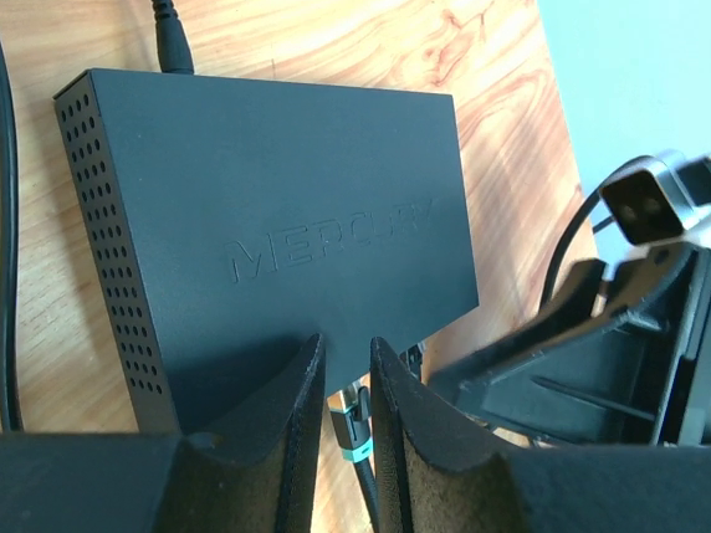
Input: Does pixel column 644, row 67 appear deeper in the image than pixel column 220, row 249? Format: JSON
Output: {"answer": true}
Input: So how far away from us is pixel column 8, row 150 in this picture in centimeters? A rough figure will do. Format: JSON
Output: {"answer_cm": 10}
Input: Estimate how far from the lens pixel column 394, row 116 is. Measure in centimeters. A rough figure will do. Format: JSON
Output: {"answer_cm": 19}
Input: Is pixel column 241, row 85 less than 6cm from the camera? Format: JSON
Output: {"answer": false}
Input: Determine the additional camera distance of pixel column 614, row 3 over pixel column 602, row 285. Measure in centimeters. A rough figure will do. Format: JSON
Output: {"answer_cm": 13}
